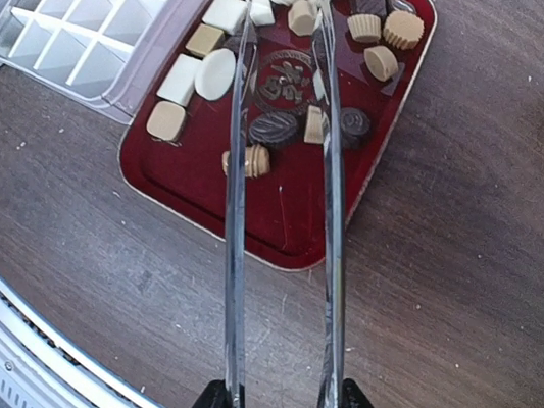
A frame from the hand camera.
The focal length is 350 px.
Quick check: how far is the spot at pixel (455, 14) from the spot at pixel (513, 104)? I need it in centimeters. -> 9.1
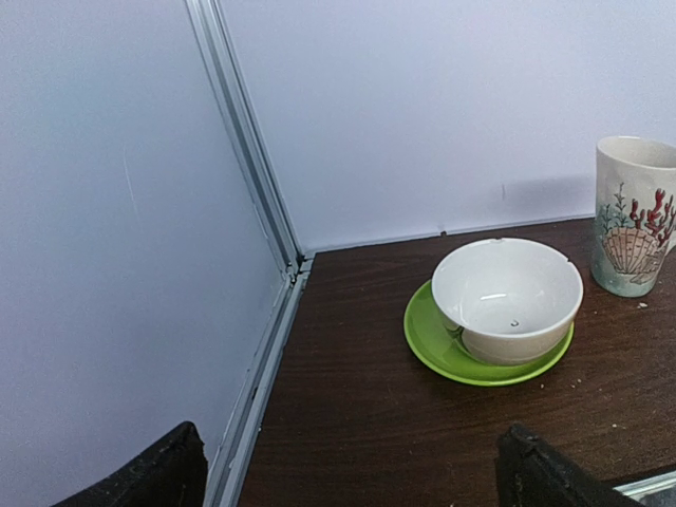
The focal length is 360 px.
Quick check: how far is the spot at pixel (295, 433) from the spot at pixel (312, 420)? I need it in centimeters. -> 1.7
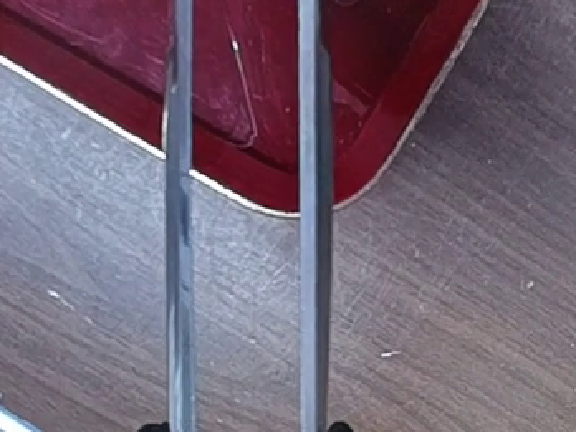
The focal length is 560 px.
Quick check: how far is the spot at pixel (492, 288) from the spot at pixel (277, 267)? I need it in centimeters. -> 7.8
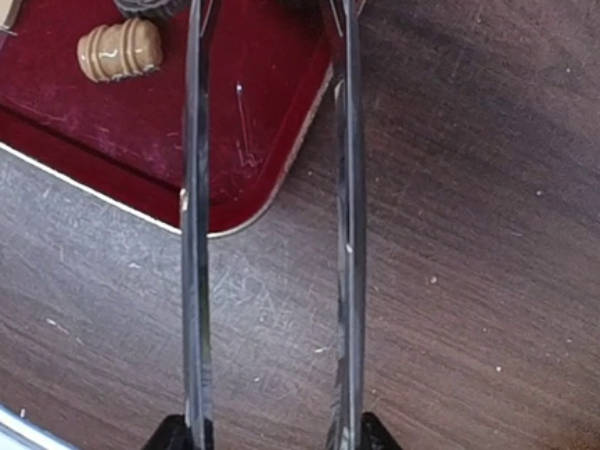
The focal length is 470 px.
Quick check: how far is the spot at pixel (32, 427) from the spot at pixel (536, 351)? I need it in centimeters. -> 26.8
